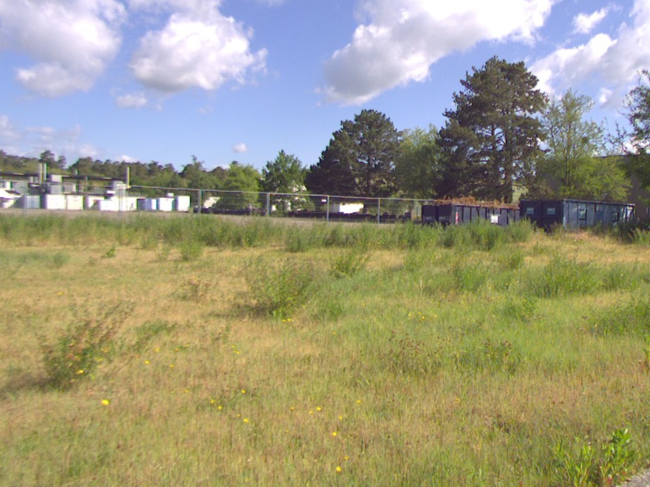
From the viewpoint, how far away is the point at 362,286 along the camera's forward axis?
10.1m

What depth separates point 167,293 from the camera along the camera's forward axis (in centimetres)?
992

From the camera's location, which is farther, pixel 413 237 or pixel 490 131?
pixel 490 131

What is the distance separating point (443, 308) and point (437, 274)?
3.80 metres

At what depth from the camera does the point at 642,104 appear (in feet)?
88.3

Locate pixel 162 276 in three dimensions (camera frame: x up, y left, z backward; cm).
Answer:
(-61, 305, -1237)

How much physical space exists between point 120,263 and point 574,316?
1011 centimetres

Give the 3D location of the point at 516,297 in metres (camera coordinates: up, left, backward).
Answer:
(-0.78, -2.84, -8.66)

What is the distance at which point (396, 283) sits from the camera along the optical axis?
1039 cm

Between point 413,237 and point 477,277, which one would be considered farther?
point 413,237

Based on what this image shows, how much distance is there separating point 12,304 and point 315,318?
152 inches

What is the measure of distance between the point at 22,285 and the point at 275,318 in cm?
540

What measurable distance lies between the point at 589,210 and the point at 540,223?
8.49 feet

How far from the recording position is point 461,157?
6397cm

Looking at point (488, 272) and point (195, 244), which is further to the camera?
point (195, 244)

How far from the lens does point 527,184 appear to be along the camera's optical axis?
6645 cm

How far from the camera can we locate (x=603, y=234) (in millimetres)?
24308

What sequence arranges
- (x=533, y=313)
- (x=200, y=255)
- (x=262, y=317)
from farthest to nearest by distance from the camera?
(x=200, y=255)
(x=262, y=317)
(x=533, y=313)

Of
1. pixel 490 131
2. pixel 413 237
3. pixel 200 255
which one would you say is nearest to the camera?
pixel 200 255

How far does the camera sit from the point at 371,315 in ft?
24.4

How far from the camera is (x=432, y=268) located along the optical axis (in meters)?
12.7

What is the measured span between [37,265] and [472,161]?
52.8 metres

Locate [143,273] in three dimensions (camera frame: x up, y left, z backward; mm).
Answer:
(-560, 3489, -12662)
